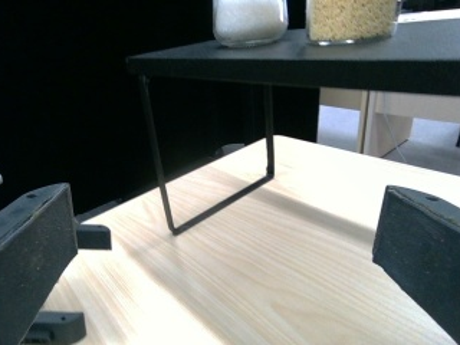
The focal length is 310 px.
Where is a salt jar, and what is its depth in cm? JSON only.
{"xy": [250, 20], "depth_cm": 25.8}
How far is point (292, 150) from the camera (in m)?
0.59
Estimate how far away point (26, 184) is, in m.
1.20
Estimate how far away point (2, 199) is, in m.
1.17
